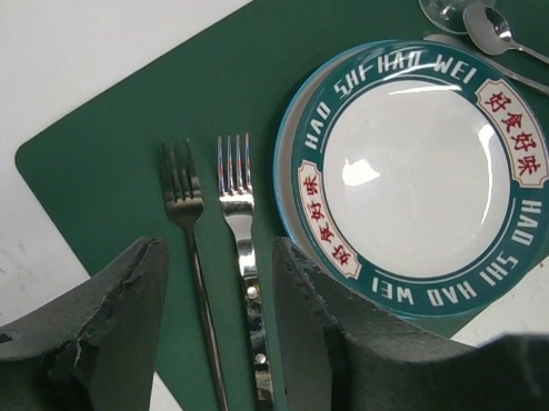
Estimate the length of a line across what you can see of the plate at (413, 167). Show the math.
Physical span ≈ 21.0 cm
Opposite edges: (288, 111), (543, 238)
Apparent span = √((543 − 288)² + (238 − 111)²) = 285 px
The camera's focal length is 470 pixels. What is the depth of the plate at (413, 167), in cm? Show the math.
Distance = focal length × physical span ÷ apparent span = 470 × 21.0 ÷ 285 = 34.6 cm
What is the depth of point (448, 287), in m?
0.34
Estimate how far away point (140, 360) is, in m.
0.11
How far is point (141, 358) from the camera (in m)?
0.11
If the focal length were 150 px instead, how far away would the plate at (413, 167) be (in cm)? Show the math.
Distance = focal length × physical span ÷ apparent span = 150 × 21.0 ÷ 285 = 11.1 cm
